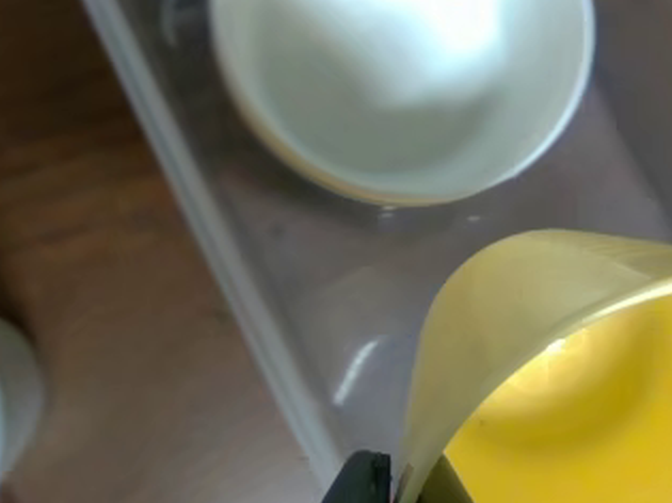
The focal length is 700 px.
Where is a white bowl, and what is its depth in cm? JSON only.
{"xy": [404, 20], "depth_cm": 25.9}
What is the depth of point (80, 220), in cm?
24.8
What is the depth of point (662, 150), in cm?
30.0
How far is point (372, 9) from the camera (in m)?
0.257
